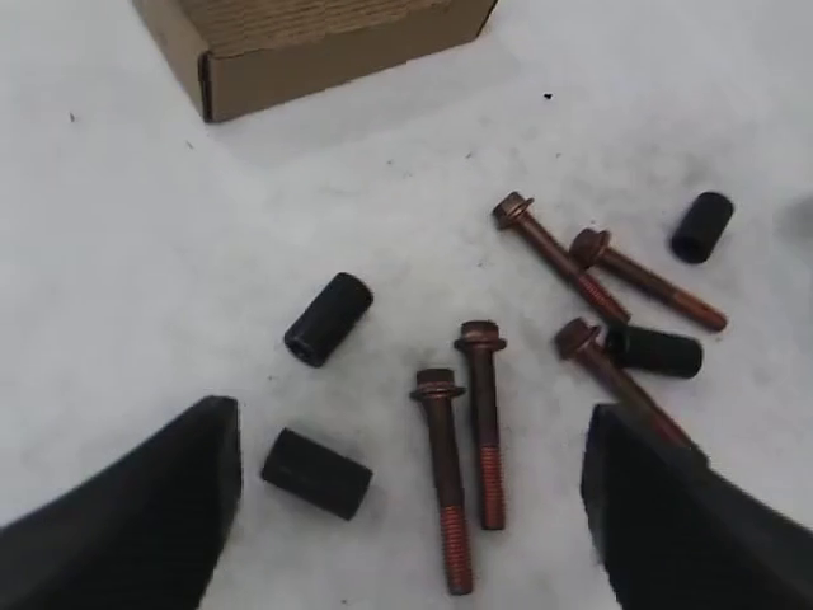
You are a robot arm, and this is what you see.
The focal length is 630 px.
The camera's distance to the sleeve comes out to 20.6 cm.
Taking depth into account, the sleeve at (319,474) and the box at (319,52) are 16.7 cm apart.
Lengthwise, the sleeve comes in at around 3.4 cm.
